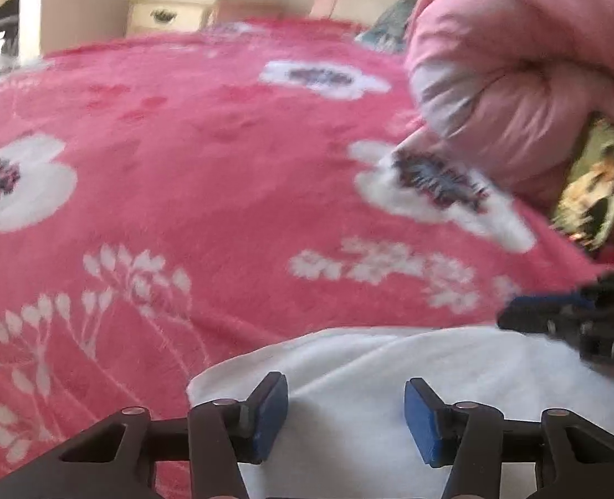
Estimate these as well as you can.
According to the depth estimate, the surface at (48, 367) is 0.17 m from the camera.
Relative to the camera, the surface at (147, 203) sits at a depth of 0.29 m.
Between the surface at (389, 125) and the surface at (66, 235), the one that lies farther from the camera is the surface at (389, 125).
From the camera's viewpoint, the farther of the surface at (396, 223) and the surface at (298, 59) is the surface at (298, 59).
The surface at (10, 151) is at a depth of 0.34 m.
